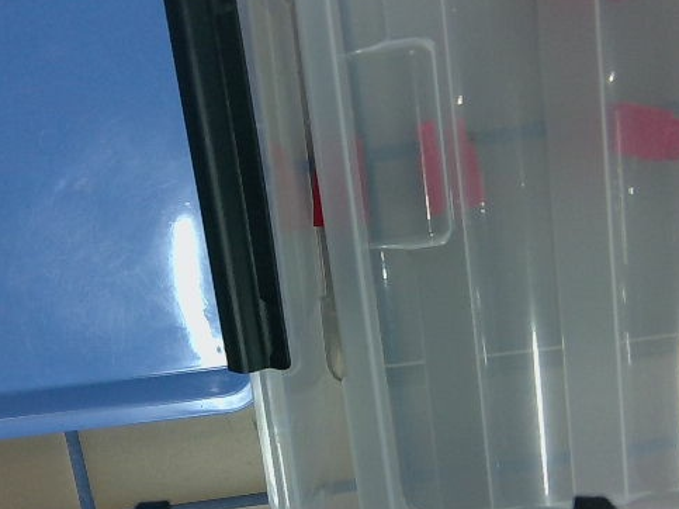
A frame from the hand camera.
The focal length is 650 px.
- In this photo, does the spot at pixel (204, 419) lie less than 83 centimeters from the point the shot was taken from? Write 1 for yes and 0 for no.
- 1
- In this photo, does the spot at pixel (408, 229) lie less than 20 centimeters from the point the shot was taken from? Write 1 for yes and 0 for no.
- 0
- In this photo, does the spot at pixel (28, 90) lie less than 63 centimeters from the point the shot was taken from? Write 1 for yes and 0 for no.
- 1
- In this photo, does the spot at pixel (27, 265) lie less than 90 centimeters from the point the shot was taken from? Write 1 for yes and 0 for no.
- 1
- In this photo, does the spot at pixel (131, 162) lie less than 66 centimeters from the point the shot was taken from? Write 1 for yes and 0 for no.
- 1
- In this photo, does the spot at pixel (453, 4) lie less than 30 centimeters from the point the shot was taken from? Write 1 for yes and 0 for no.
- 0
